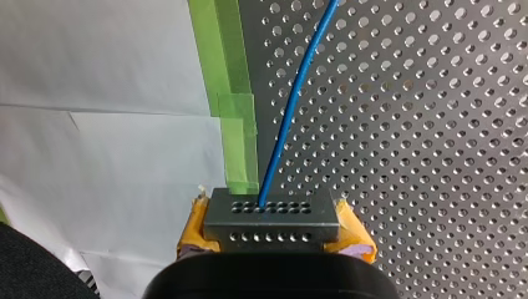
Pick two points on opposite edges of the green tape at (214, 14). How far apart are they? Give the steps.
True size ≈ 4.8 cm
Edge pixels: (209, 99), (251, 91)
Apparent size = √((251 - 209)² + (99 - 91)²) = 43 px
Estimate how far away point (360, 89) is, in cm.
36.8
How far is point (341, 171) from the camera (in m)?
0.409
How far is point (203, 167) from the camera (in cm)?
45.2
